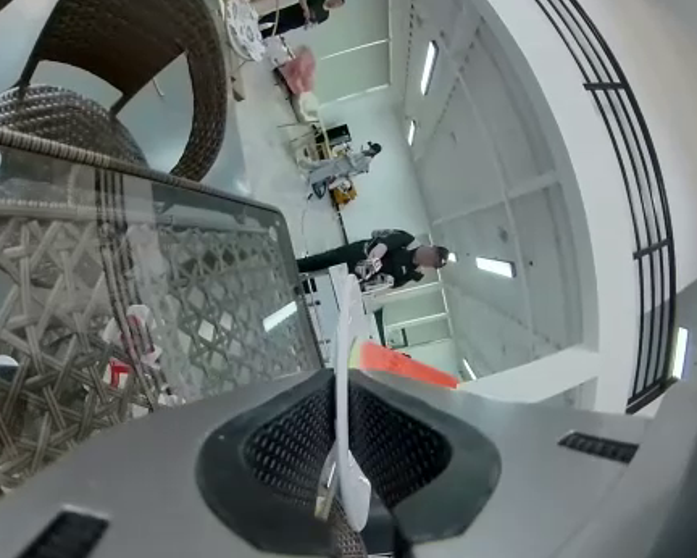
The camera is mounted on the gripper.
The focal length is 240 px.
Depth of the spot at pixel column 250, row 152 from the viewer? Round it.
Roughly 2.23m.

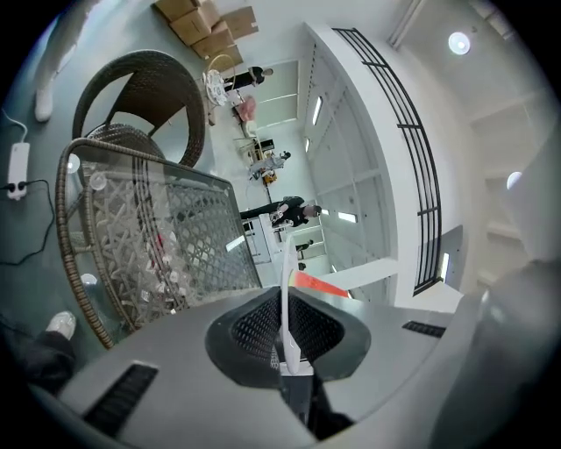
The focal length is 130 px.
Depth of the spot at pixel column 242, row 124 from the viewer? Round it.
Roughly 4.04m.

